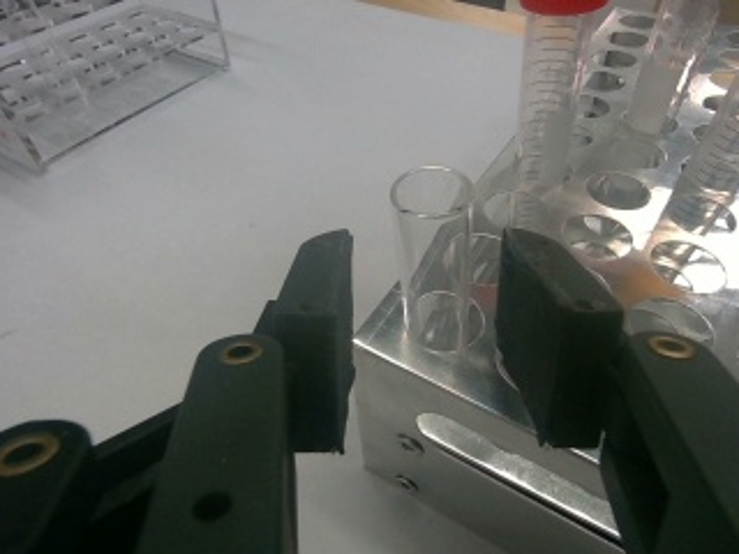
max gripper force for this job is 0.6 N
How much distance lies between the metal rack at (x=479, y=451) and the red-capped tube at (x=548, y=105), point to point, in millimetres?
About 91 millimeters.
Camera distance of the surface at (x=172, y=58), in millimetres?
About 374 millimeters.
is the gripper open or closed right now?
it's open
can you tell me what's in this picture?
a black two-jaw gripper is in front of a shiny metal rack holding clear tubes, with a clear plastic rack off to the left on a white table.
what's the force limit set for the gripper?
the gripper force limit is 0.6 N.
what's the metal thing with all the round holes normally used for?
it's normally used to hold tubes upright.
